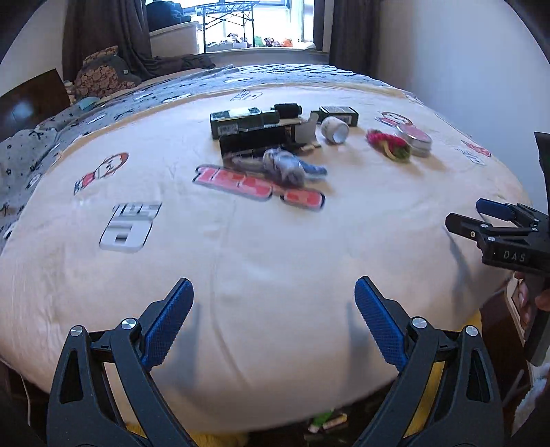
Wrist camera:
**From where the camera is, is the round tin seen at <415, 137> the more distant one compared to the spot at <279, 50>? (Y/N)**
N

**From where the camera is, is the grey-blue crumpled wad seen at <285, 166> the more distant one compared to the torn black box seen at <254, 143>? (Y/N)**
N

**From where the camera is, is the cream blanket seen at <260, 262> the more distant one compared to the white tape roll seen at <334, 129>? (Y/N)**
N

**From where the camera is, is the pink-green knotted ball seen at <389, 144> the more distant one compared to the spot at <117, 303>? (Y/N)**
Y

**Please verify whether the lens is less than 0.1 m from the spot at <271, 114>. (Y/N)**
N

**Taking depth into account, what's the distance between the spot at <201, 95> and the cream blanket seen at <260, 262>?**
518 mm

